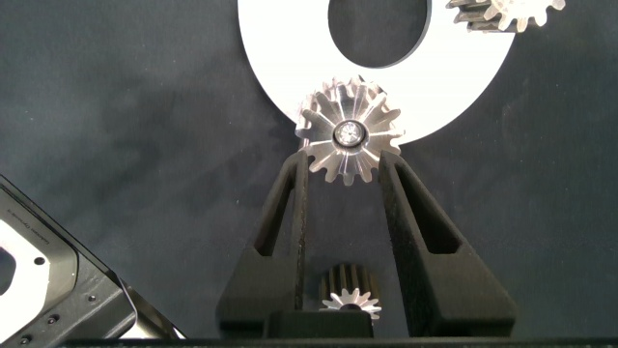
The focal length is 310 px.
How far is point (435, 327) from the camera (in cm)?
6.5
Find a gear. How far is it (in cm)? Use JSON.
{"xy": [346, 130], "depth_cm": 13.2}
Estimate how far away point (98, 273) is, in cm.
30.8
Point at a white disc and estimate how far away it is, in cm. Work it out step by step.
Position in the image: (435, 82)
Endpoints: (254, 72), (496, 72)
Apparent span = 496 - 254 = 242 px
True span ≈ 12.8 cm
Distance from the camera = focal length × true span / apparent span = 310 × 12.8 / 242 = 16.4 cm
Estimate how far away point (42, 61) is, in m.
0.171
